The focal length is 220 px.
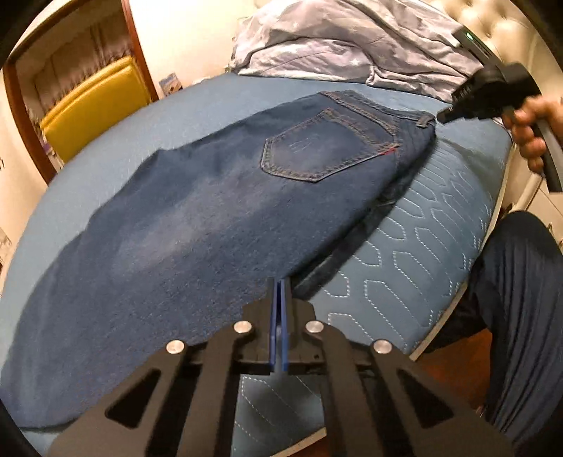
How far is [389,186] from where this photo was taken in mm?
190

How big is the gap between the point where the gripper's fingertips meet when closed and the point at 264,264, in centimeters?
2.2

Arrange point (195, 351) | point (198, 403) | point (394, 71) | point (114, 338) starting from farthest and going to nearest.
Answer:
point (394, 71)
point (114, 338)
point (195, 351)
point (198, 403)

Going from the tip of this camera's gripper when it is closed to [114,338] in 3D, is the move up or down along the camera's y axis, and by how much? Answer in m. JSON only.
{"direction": "down", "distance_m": 0.046}

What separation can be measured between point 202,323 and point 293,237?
86mm

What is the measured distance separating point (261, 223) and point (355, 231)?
75 mm

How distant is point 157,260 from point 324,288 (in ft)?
0.43

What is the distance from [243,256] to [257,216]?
0.04 meters

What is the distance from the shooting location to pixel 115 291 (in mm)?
141

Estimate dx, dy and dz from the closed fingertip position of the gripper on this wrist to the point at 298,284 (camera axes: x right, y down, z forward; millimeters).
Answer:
(12, -2, 10)

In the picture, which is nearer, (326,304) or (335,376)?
(335,376)

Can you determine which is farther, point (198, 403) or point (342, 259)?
point (342, 259)

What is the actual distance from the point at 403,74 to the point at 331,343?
74.1 centimetres

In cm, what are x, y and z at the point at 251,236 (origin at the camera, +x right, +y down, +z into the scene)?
(-2.1, 0.2, 15.8)

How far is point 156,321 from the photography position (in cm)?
12.4

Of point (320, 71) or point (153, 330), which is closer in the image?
point (153, 330)

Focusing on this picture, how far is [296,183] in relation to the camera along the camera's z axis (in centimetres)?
18.9

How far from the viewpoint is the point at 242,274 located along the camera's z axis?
0.461ft

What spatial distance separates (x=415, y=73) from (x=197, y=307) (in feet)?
2.46

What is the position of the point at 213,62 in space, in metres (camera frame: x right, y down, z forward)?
(-0.679, -1.763, 1.610)

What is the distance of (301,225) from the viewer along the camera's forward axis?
0.16 m

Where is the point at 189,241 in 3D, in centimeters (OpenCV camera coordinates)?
(-7.2, 0.6, 16.3)

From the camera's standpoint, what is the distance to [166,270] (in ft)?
0.49

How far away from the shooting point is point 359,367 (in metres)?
0.06

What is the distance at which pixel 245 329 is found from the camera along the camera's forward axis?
7.2 centimetres

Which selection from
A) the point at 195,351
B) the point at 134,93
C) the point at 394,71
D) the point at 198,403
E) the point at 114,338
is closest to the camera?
the point at 198,403

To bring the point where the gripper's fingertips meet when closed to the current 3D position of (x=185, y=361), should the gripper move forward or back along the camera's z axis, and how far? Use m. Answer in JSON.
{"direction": "back", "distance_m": 0.073}
